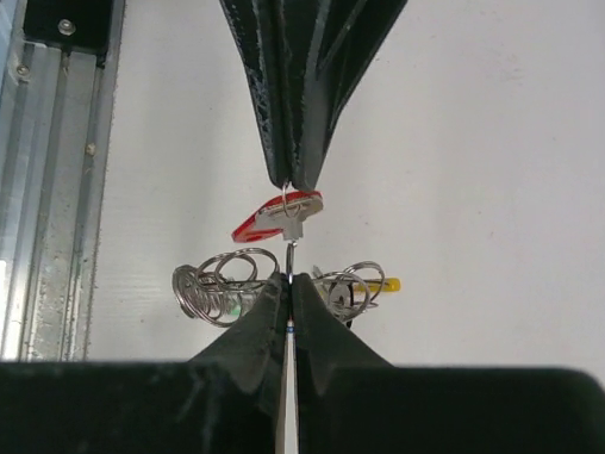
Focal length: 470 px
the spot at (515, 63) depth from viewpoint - 59.9 cm
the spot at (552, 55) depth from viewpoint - 62.6 cm
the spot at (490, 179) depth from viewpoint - 54.3 cm
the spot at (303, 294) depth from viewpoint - 12.0 cm
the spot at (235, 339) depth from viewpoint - 9.1 cm
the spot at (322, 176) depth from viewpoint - 47.1 cm
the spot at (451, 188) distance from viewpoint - 52.2 cm
